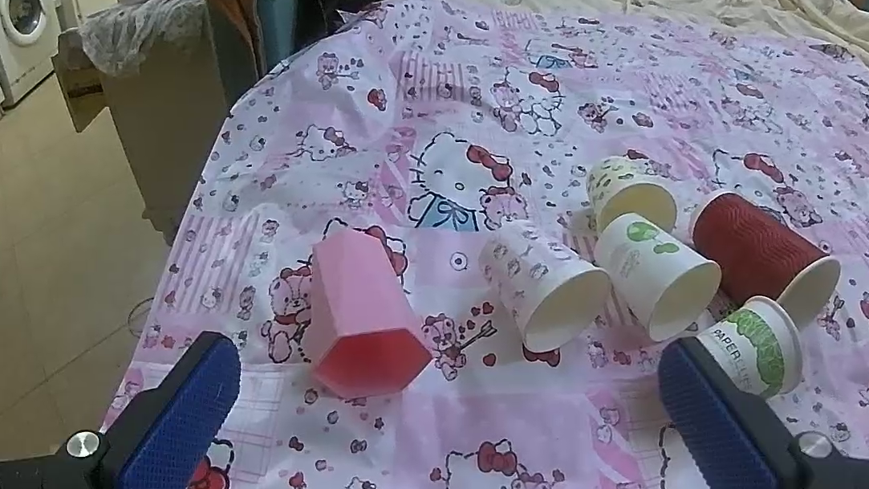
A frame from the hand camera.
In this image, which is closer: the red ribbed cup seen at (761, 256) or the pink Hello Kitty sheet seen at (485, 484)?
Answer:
the pink Hello Kitty sheet
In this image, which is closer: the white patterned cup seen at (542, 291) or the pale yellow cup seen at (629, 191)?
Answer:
the white patterned cup
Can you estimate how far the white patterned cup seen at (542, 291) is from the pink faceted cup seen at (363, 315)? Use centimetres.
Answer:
about 10.5 centimeters
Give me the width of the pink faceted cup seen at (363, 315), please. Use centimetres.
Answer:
about 6.1 centimeters
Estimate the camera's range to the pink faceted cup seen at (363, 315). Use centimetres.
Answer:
about 25.8 centimeters
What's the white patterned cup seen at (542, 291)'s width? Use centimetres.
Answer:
about 5.8 centimeters
